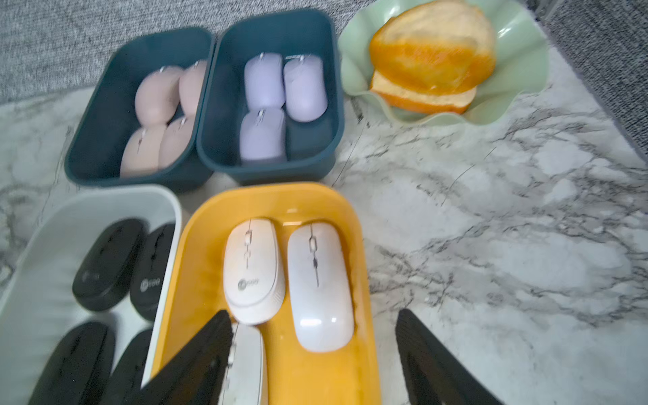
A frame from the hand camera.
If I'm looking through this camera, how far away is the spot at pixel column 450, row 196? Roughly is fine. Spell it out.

twenty-six centimetres

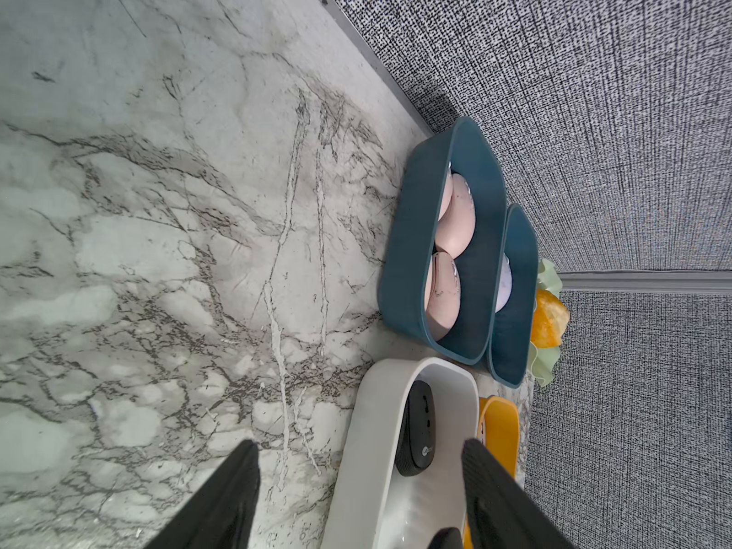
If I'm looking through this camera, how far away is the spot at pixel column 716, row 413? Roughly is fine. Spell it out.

sixty centimetres

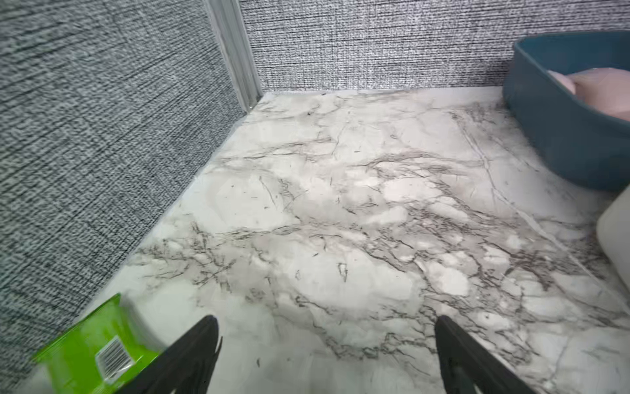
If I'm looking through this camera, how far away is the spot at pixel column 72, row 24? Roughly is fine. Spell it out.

twenty-two centimetres

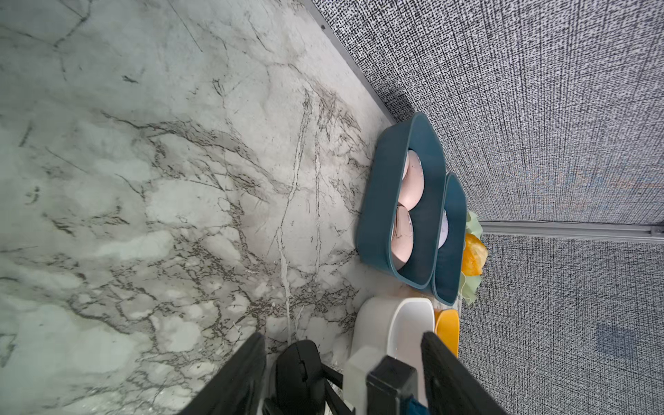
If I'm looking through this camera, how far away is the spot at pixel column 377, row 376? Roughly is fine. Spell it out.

sixteen centimetres

